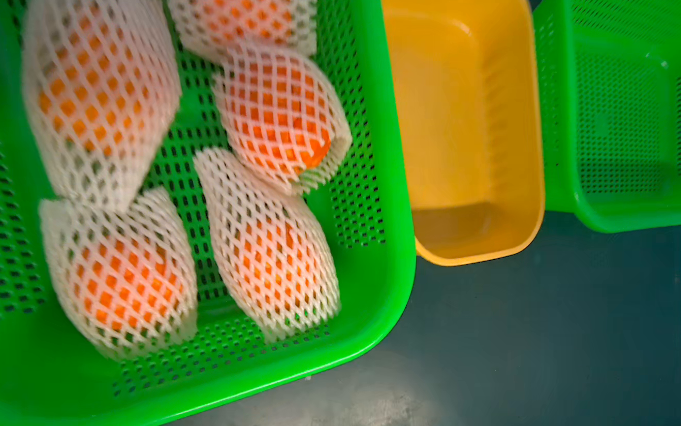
<question>Estimate the distance that separates the spot at (199,331) and the spot at (465,177). Give it in centimeters.</question>
<answer>approx. 28.7 centimeters</answer>
<question>For this image, is the spot at (465,177) less than 80 centimeters away from the camera?</question>
<answer>yep</answer>
<question>distance from camera to the spot at (245,85) (centimeters)?</question>
<answer>approx. 25.3 centimeters</answer>
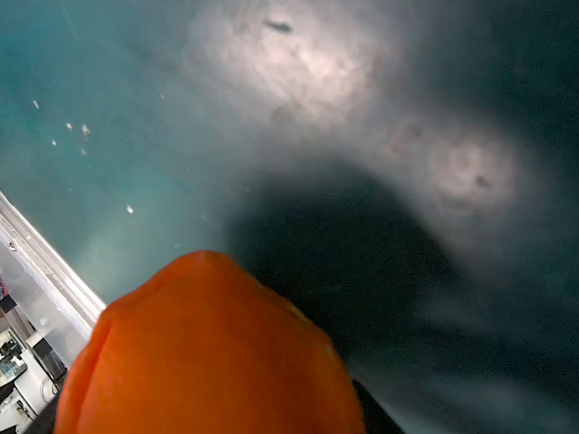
<question>Estimate the distance that separates the spot at (275,68) and the spot at (387,318). Give it in centimeters.</question>
<answer>approx. 5.6 centimeters</answer>
<question>For this image, is the spot at (200,96) less than 10 centimeters away from the camera?</question>
<answer>yep</answer>
<question>distance from camera to the spot at (77,371) (centimeters)?</question>
<answer>approx. 6.5 centimeters</answer>
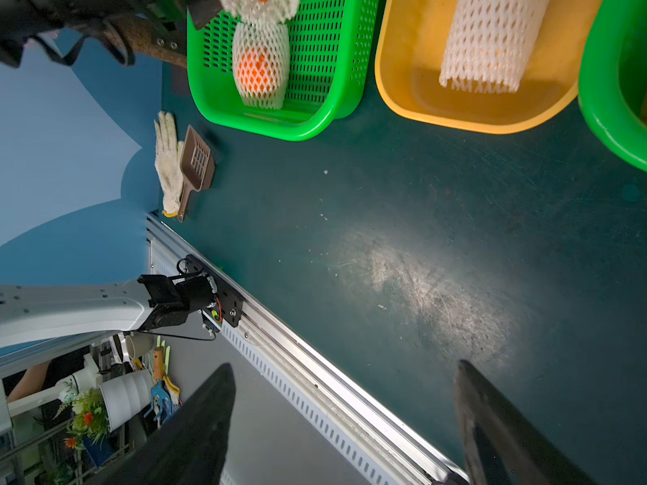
<question>Estimate the distance that separates the spot at (608,362) and the spot at (106,114). Give it in centimeters.</question>
<answer>approx. 90.0 centimeters</answer>
<question>For this image, is the spot at (379,327) less than 83 centimeters away from the camera?</question>
<answer>yep</answer>
<question>distance from camera to the spot at (214,353) (centimeters)?</question>
<answer>approx. 66.5 centimeters</answer>
